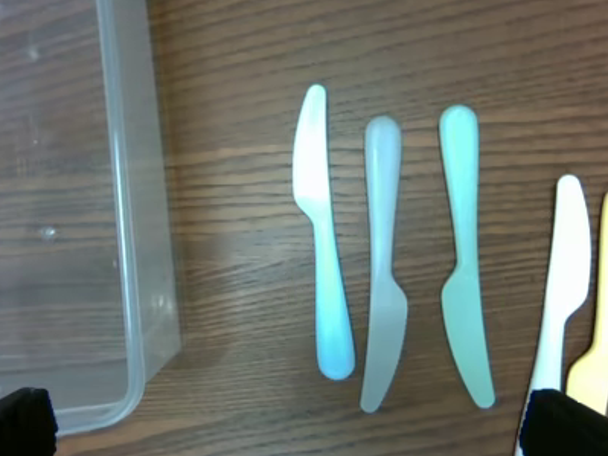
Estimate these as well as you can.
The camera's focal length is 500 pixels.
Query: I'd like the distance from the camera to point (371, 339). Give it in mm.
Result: 296 mm.
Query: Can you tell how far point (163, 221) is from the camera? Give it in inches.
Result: 11.5 in.
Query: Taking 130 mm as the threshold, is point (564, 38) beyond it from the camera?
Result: Yes.
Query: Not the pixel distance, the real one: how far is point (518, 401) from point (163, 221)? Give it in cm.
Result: 23.3 cm.
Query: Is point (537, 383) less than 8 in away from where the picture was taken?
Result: No.
